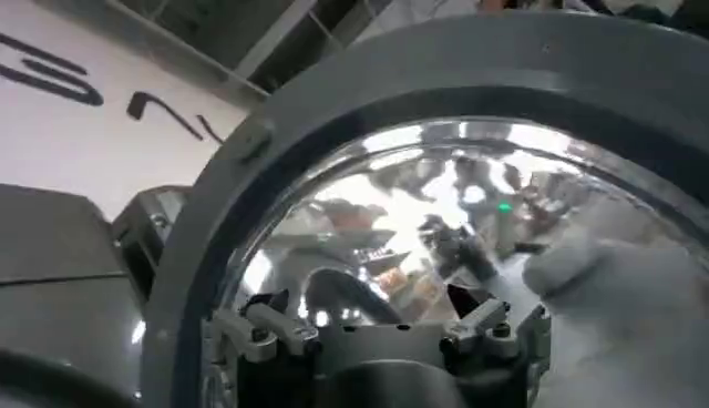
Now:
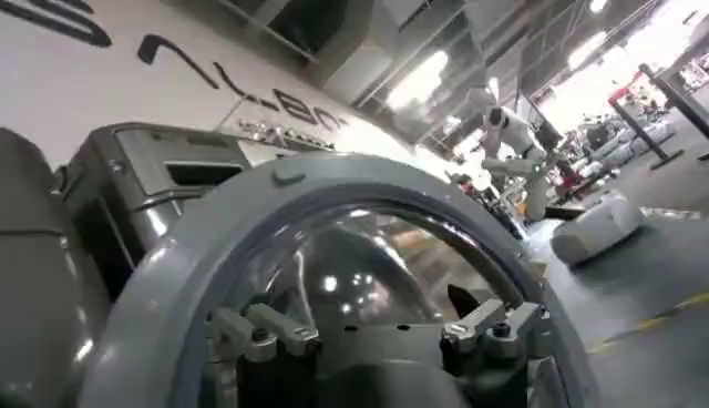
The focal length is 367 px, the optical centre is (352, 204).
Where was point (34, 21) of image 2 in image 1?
[34, 85]
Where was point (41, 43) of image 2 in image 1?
[40, 105]
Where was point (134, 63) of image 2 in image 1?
[126, 121]
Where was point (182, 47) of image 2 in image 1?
[168, 102]
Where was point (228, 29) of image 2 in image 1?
[210, 84]
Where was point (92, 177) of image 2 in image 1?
[136, 230]
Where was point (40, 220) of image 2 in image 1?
[113, 266]
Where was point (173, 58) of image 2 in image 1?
[160, 113]
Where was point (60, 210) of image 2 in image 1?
[121, 257]
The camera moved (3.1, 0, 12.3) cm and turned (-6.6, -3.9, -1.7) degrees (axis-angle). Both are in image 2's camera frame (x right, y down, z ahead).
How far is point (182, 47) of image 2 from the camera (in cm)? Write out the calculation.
Same point in image 1: (168, 102)
Lens distortion: small
With the camera's turn undone = (168, 102) rotated by (6.6, 3.9, 1.7) degrees = (195, 54)
Disparity in x = 195 - 182 = 13 px
Pixels from centre = 195 - 352 = -157 px
Depth = (focal length · move right - pixels from centre · move ahead) / disparity = (367 · 3.1 - (-157) · 12.3) / 13 = (1137.7 - (-1931.1)) / 13 = 3068.8 / 13 = 236.1 cm
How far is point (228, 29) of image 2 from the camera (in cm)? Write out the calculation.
Same point in image 1: (210, 84)
Lens distortion: small
With the camera's turn undone = (210, 84) rotated by (6.6, 3.9, 1.7) degrees = (237, 35)
Disparity in x = 237 - 228 = 9 px, too small to triangulate
Depth by eye ≈ 327.7 cm
